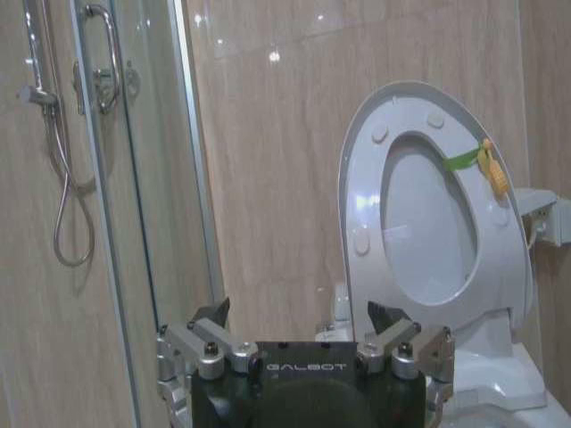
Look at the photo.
Comparing the spot at [112, 261] with the spot at [107, 313], the object at greater depth is the spot at [107, 313].
Of the two, the spot at [244, 128] and the spot at [468, 408], the farther is the spot at [244, 128].
The depth of the spot at [136, 110] is 76.4 centimeters.
The vector from the spot at [112, 261] to the spot at [136, 110] has a length of 31.0 centimeters.
From the spot at [501, 198] to the spot at [244, 128] it is 75.6 centimeters.
